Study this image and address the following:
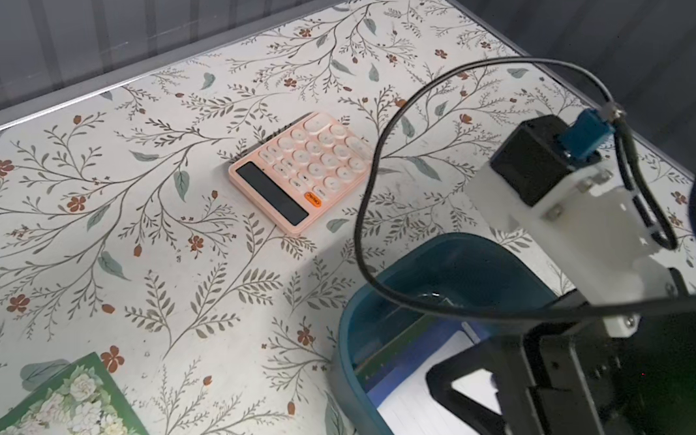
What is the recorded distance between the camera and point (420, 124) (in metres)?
0.509

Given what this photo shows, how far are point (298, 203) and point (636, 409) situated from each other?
247 millimetres

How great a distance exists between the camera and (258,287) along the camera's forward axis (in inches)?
13.48

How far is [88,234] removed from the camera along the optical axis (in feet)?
1.041

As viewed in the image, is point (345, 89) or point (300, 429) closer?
point (300, 429)

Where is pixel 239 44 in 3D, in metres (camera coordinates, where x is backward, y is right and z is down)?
(-0.496, -0.129, -0.189)

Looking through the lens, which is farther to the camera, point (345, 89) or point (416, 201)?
point (345, 89)

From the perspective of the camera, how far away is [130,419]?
26.2 centimetres

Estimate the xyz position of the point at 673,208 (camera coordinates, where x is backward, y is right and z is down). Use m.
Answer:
(-0.546, 0.326, -0.009)

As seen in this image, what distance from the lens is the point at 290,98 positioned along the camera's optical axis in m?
0.472

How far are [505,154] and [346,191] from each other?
0.199 m

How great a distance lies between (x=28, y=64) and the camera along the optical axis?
36.8cm

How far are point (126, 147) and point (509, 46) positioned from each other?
1.798ft

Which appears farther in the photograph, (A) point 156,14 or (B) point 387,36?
(B) point 387,36

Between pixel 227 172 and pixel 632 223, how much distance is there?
0.276 meters

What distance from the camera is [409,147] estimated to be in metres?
0.483

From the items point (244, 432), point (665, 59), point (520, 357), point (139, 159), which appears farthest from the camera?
point (665, 59)

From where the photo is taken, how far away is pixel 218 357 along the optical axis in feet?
0.995

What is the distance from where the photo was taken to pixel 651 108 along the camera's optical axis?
658mm

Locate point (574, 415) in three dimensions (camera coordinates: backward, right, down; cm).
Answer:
(-20.4, 8.8, 7.6)

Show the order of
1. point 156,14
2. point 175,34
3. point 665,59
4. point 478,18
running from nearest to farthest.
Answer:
point 156,14 → point 175,34 → point 665,59 → point 478,18

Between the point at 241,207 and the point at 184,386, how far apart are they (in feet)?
0.498

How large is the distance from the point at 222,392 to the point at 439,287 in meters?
0.191
